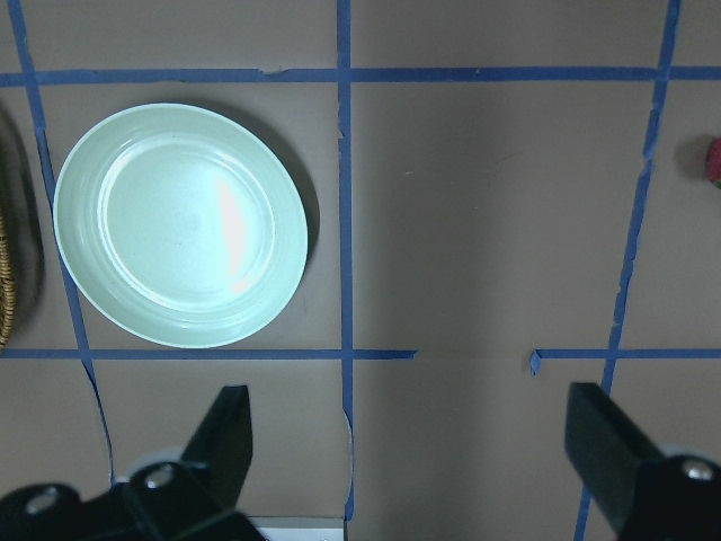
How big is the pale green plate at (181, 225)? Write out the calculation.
Real size: about 19.8 cm
Opposite edges: (87, 132), (273, 319)
Apparent size = sqrt((273 - 87)^2 + (319 - 132)^2) = 264 px
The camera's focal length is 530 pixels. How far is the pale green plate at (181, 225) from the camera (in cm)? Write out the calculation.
Distance = focal length * real size / apparent size = 530 * 19.8 / 264 = 39.8 cm
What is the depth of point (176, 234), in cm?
43.1
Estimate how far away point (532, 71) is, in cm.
39.2
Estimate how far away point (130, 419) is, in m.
0.501
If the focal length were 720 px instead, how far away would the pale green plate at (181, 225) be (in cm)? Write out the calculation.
Distance = focal length * real size / apparent size = 720 * 19.8 / 264 = 54.0 cm
